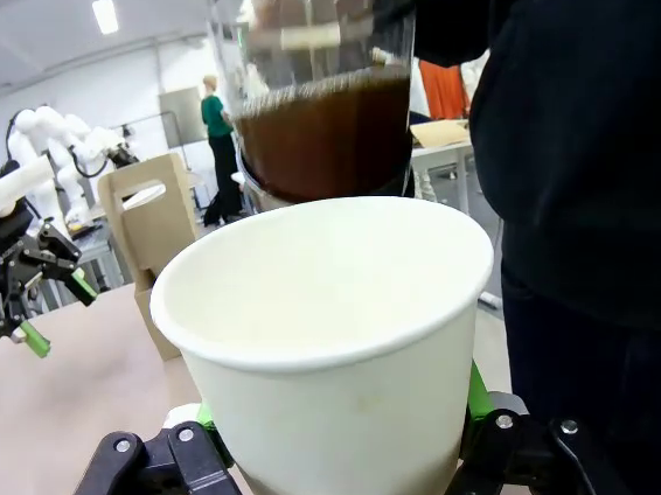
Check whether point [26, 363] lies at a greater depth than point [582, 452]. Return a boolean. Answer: true
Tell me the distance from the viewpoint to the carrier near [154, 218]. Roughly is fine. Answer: around 51 centimetres
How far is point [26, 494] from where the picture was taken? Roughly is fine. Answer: around 27 centimetres
